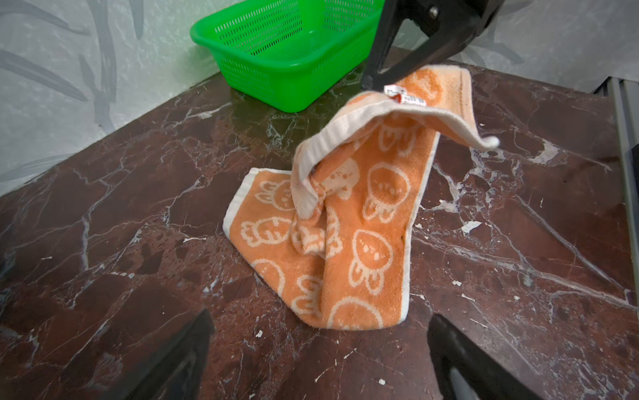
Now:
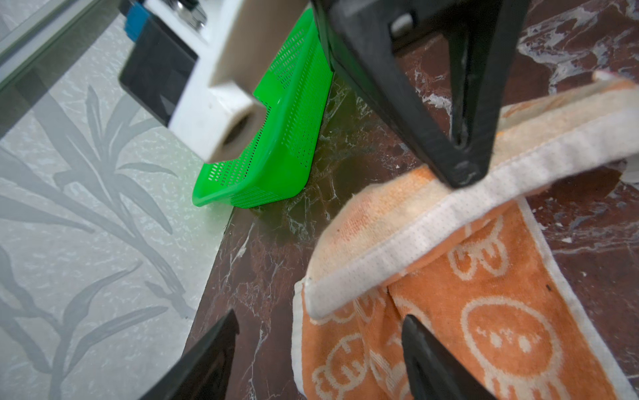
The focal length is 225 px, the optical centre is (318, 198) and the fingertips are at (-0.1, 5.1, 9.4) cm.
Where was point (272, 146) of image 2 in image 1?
[303, 62]
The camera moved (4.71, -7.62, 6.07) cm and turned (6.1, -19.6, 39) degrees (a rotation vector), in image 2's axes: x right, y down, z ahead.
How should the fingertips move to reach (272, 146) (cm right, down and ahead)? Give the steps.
Same point in image 1: (303, 62)
Lens distortion: small, but non-square pixels can throw off triangulation
Depth by eye ≈ 28.2 cm
Right of the camera ≈ -5.7 cm
Down from the camera ≈ -6.2 cm
From the fingertips = (right, down, depth) - fingertips = (-5.7, -6.2, 28.2) - (-0.1, 5.1, 9.4) = (-5.6, -11.3, 18.8) cm
Would closing now pinch that exact spot? no
